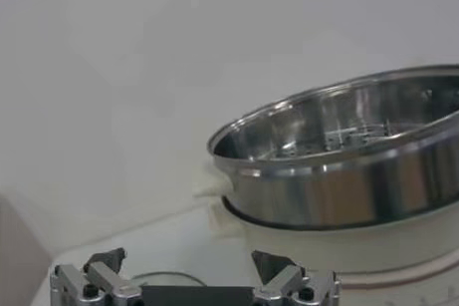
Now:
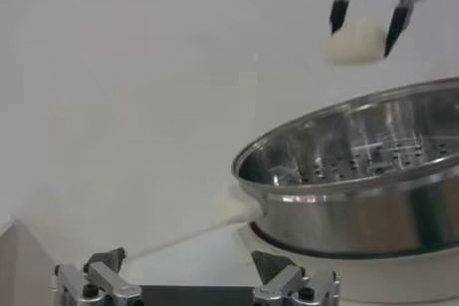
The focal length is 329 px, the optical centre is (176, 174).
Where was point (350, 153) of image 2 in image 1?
[324, 137]
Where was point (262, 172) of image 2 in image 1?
[238, 152]
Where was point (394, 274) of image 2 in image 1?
[351, 245]
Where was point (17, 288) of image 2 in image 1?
out of view
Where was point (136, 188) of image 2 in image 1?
[119, 166]
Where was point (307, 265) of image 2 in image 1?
[273, 237]
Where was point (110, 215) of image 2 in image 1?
[92, 192]
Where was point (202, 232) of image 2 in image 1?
[182, 212]
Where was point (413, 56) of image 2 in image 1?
[392, 47]
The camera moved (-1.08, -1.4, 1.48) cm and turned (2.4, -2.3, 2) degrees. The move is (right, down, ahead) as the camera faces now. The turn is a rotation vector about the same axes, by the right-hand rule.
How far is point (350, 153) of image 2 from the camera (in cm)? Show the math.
Same point in image 1: (324, 137)
Lens distortion: small
With the camera's turn undone = (324, 137) rotated by (-2.4, 2.3, -2) degrees = (338, 145)
Shift in x = 338 − 350 = -12 px
Pixels from centre = 338 − 176 = 162 px
Depth = (focal length × move right − pixels from centre × move ahead) / shift = (329 × (-1.08) − 162 × 1.48) / (-12) = (-355.32 − 239.76) / (-12) = -595.08 / (-12) = 49.6 cm
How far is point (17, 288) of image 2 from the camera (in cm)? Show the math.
Same point in image 1: out of view, so can't triangulate
Depth ≈ 82.6 cm
